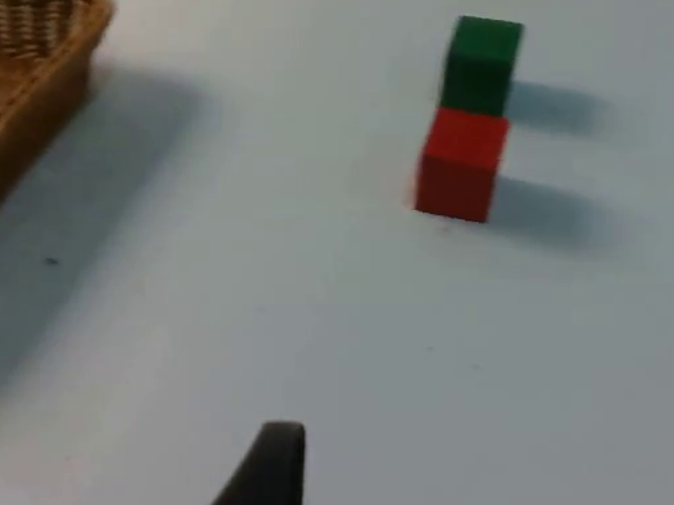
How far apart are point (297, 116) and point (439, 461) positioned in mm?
295

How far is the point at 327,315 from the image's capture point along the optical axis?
18.97 inches

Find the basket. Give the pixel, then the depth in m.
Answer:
[33,15], 0.622 m

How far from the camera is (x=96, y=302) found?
1.608 ft

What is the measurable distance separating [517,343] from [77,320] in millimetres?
258

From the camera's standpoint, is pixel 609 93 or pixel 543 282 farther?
pixel 609 93

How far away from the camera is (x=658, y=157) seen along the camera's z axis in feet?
1.884

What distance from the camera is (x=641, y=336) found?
469mm

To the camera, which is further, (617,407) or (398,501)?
(617,407)

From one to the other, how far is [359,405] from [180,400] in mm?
98

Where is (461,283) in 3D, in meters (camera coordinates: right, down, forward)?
(0.077, 0.019, 0.498)

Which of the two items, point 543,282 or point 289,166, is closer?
point 543,282

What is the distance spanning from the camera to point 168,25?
688mm

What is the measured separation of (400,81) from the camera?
63.5 cm

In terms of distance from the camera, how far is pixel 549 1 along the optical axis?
0.710 metres

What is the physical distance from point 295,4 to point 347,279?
315 mm

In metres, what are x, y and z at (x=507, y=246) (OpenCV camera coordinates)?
(0.109, -0.004, 0.519)

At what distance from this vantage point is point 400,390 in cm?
44.6
